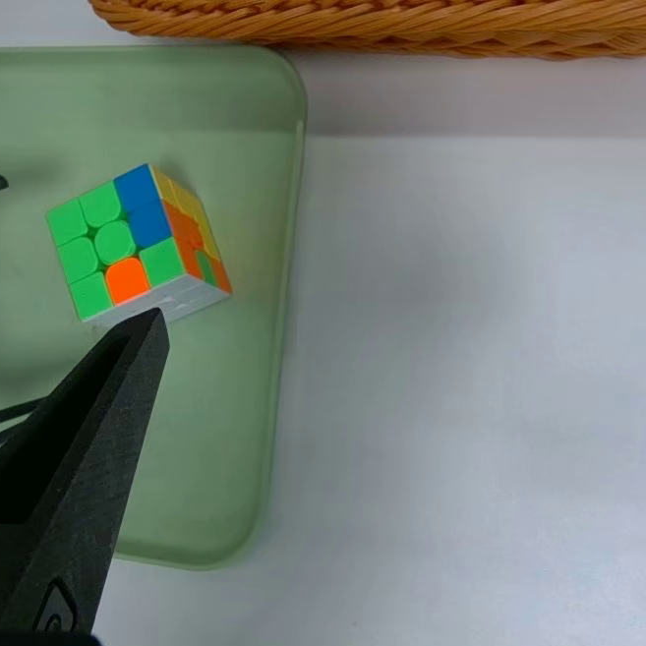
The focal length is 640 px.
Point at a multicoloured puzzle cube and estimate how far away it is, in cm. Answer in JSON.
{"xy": [139, 257], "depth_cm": 27.9}
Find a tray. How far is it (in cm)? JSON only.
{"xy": [56, 116], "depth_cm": 35.9}
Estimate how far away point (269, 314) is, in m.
0.327
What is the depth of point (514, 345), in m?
0.306
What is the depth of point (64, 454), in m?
0.087
